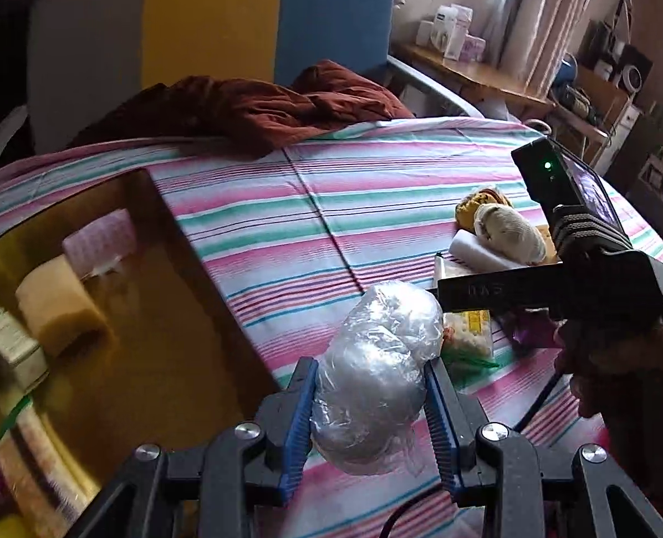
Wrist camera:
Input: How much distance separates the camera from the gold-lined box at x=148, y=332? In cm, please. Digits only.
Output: 22.3
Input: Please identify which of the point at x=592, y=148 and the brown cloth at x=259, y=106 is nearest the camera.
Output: brown cloth at x=259, y=106
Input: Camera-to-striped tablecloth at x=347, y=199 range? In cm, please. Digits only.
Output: 36.2
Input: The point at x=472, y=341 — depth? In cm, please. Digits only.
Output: 23.2
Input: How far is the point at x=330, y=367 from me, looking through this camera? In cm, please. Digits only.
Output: 11.1
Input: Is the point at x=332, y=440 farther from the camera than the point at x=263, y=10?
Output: no
